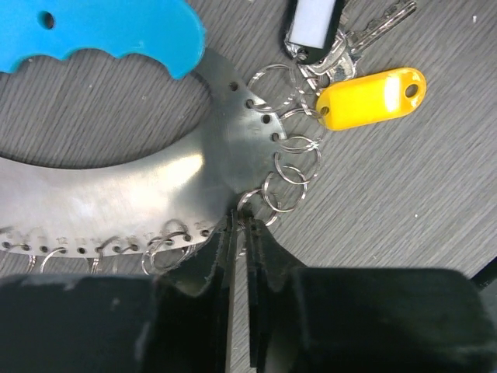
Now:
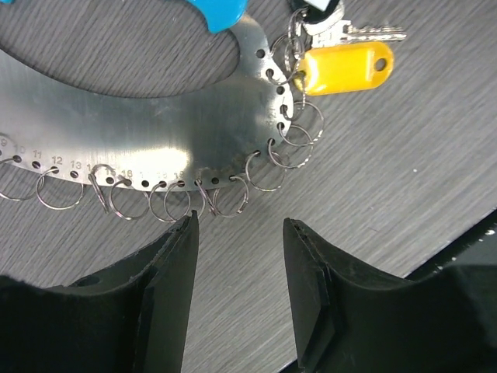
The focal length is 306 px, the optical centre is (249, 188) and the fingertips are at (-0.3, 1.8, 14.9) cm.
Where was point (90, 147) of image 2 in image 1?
[89, 221]
